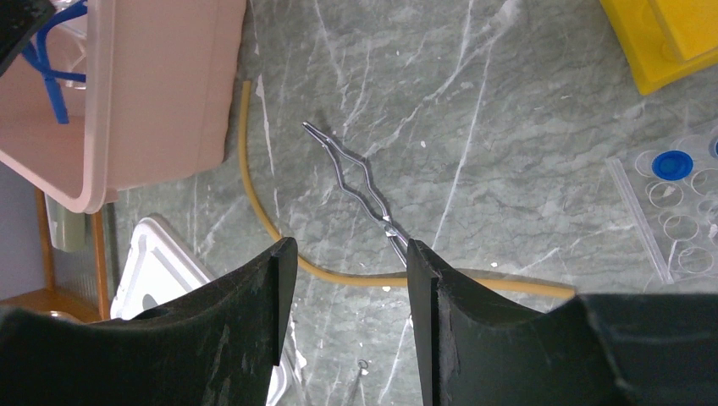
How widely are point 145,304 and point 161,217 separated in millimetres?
123

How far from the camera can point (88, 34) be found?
0.781ft

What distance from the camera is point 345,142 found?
0.33 m

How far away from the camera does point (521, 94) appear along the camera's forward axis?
254mm

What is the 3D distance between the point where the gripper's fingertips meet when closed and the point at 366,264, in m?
0.19

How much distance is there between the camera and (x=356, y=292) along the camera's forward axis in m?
0.35

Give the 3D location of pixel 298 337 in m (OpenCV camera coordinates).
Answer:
(-0.072, 0.146, 0.392)

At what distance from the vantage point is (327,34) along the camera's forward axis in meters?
0.32

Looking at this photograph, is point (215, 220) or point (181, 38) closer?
point (181, 38)

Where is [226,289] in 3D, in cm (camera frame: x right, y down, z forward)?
(-3.4, 2.2, 9.0)

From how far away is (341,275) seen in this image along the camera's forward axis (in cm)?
35.1

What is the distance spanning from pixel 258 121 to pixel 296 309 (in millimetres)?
199

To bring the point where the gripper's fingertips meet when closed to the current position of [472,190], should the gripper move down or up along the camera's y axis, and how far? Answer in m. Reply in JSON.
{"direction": "up", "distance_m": 0.027}

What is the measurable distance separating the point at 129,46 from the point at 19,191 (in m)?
0.51

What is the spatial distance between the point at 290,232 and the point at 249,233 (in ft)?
0.20

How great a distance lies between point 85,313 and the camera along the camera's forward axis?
1.855ft

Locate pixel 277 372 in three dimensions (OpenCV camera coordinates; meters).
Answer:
(-0.096, 0.185, 0.396)

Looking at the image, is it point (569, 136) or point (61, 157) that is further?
point (61, 157)

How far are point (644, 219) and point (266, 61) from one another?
1.098 feet

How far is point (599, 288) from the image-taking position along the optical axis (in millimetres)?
249

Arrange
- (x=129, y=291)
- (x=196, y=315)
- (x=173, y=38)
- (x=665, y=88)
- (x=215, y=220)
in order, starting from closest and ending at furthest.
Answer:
(x=196, y=315) < (x=665, y=88) < (x=173, y=38) < (x=215, y=220) < (x=129, y=291)

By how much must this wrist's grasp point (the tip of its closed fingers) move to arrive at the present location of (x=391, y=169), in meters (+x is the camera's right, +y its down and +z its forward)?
(0.028, -0.045, 0.160)

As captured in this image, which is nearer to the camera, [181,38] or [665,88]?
[665,88]

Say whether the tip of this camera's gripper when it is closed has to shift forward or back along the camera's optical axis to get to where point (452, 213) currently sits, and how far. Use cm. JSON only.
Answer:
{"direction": "forward", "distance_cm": 14.1}

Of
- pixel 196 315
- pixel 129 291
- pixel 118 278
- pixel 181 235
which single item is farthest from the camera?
pixel 118 278

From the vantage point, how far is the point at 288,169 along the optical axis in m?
0.36

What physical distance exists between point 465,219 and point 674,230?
129 millimetres
